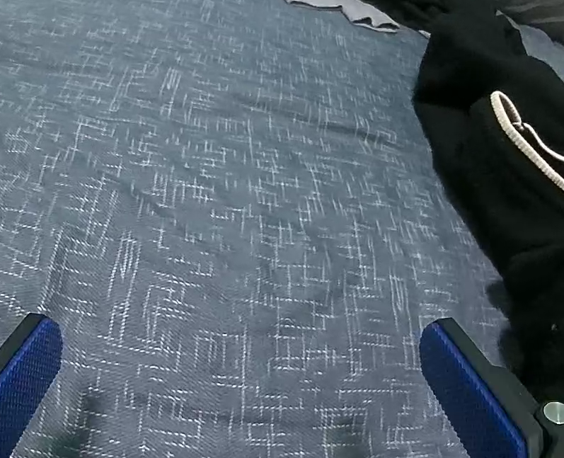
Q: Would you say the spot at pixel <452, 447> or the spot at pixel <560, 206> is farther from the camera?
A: the spot at pixel <560, 206>
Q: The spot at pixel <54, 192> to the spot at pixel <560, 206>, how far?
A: 29.1cm
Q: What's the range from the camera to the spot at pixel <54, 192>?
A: 19.6cm
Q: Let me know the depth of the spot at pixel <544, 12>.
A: 76.6cm
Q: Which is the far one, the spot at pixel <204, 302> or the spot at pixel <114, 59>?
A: the spot at pixel <114, 59>
